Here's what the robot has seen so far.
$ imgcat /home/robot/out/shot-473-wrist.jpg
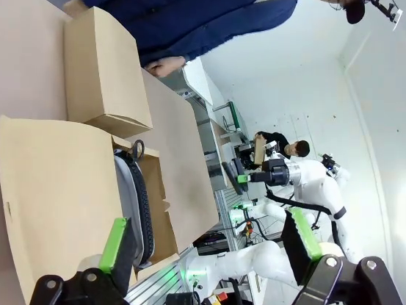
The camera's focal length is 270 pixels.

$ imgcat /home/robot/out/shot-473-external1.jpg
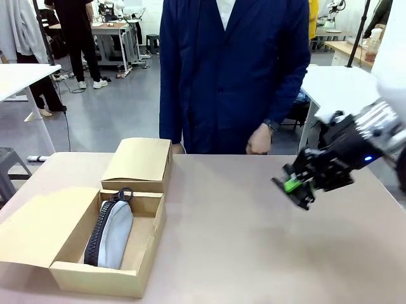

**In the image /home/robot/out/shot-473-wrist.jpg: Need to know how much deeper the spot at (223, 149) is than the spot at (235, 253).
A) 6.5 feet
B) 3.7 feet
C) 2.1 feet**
B) 3.7 feet

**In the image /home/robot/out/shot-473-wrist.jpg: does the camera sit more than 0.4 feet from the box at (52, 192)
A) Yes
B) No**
A) Yes

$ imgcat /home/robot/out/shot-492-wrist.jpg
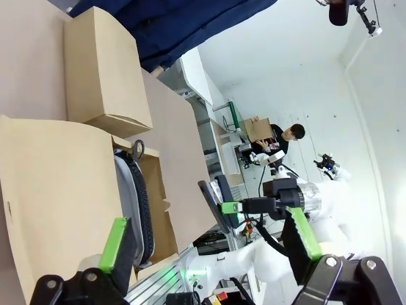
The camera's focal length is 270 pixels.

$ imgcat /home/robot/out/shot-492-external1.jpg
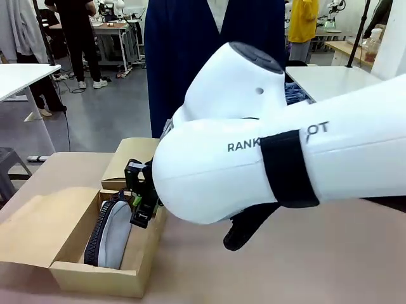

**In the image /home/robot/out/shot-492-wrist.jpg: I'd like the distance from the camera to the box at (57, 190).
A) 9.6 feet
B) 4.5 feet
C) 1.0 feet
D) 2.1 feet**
C) 1.0 feet

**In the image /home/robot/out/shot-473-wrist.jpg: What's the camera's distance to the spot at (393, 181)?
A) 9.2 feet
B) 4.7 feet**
A) 9.2 feet

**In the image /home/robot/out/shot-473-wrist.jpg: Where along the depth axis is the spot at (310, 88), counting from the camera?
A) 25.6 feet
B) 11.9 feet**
B) 11.9 feet

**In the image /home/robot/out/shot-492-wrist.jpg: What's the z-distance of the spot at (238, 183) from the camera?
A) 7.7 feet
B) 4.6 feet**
A) 7.7 feet

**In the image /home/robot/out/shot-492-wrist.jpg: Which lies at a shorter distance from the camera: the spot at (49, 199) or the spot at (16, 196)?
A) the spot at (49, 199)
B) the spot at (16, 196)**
B) the spot at (16, 196)

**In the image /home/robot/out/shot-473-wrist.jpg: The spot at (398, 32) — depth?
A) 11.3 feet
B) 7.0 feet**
B) 7.0 feet

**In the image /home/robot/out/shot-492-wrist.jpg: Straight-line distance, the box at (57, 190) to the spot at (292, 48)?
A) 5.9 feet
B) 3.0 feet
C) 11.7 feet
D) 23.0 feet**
C) 11.7 feet

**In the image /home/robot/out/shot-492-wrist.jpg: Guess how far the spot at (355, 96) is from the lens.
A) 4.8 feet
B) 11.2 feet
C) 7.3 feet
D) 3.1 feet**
B) 11.2 feet

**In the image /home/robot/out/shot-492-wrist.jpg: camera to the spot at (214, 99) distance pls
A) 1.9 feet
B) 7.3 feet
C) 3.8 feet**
B) 7.3 feet

